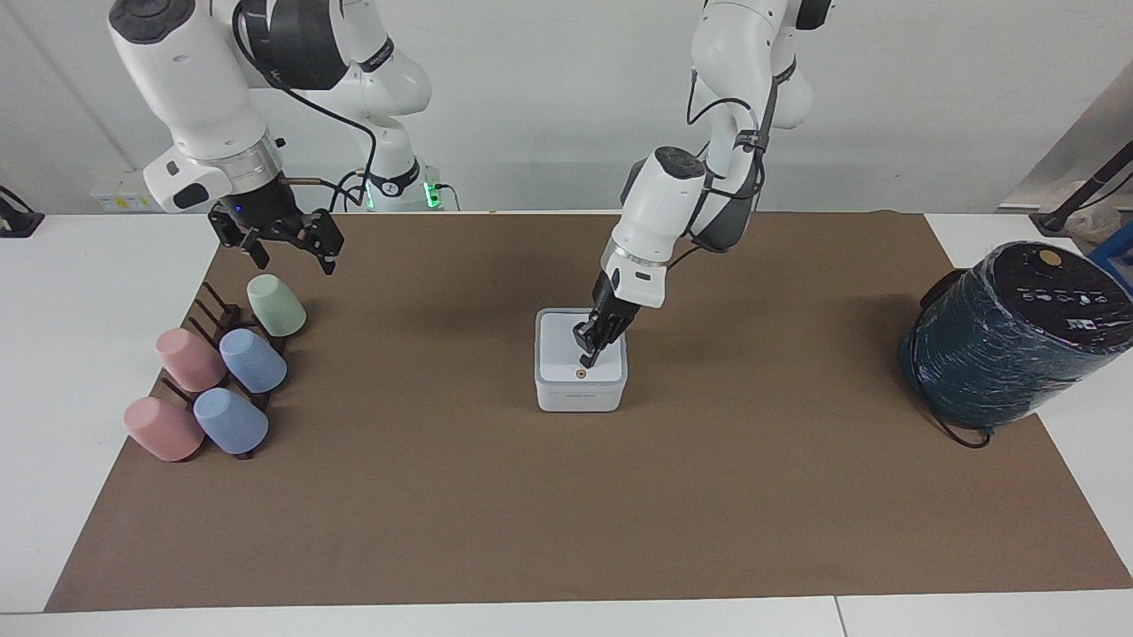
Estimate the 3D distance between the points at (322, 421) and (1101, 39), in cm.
234.7
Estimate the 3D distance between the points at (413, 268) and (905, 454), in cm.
98.6
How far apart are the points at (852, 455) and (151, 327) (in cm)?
130.0
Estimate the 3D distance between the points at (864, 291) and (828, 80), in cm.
90.3
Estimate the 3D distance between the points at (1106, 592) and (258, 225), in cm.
128.3
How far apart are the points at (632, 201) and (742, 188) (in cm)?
17.3
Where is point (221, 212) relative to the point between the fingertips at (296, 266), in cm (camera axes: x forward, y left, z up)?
-8.4, 4.9, 5.7
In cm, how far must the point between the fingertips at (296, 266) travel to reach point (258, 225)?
12.4
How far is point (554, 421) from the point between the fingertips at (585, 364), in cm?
13.7
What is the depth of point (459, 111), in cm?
172.5
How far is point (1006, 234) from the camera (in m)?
1.25
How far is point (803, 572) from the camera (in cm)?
80.8
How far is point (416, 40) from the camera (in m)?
1.54
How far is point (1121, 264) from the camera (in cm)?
208.8
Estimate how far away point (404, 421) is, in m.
0.94
